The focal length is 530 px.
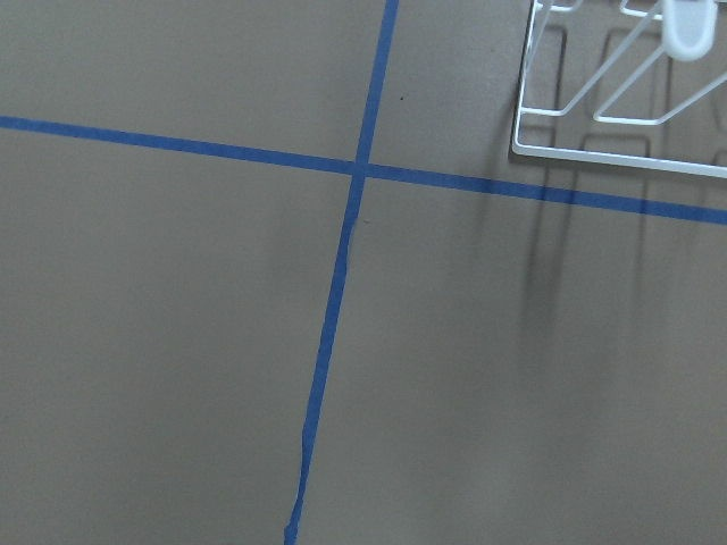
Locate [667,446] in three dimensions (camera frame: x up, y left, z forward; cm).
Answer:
(-11.2, -19.1, 33.1)

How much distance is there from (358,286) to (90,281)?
20.5 cm

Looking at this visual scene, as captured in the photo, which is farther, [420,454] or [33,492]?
[33,492]

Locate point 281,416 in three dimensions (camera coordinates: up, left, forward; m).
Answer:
(-0.101, 0.058, 0.365)

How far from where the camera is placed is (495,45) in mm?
380

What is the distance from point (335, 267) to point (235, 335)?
0.087m

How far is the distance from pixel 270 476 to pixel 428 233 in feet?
0.657

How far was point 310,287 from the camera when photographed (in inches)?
14.74

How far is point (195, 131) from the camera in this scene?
0.402 m

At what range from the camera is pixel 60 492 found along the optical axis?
37.7 cm

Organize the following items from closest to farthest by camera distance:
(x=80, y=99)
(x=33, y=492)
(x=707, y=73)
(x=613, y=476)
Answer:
(x=613, y=476), (x=707, y=73), (x=33, y=492), (x=80, y=99)

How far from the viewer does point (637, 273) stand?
0.348 metres

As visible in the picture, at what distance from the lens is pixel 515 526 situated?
33.6 cm

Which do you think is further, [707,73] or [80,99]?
[80,99]

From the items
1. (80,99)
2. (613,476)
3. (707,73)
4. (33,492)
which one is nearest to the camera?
(613,476)

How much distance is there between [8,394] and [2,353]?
31 millimetres

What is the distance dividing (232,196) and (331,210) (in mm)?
76

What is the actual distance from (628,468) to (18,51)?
55.7cm

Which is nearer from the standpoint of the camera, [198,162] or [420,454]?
[420,454]

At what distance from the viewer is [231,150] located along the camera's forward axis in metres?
0.396

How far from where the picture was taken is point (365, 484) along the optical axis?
352 mm

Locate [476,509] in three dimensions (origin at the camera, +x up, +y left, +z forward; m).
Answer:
(-0.155, -0.072, 0.341)

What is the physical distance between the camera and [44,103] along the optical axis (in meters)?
0.422
